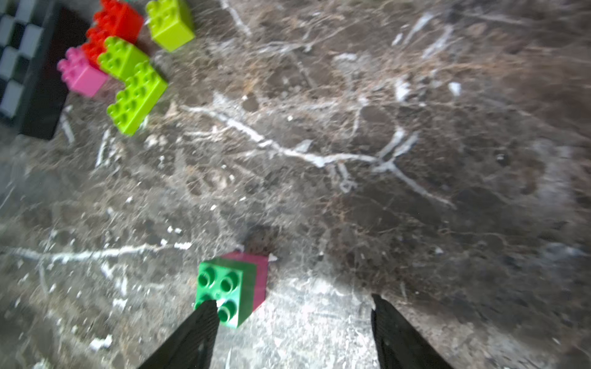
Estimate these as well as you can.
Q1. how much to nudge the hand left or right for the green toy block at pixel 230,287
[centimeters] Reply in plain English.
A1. The horizontal offset in the image from the tool tip to the green toy block at pixel 230,287 is 4 cm left.

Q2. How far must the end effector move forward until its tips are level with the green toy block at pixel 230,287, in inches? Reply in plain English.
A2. The forward distance from the fingertips along the gripper's pointing direction to the green toy block at pixel 230,287 is 1 in.

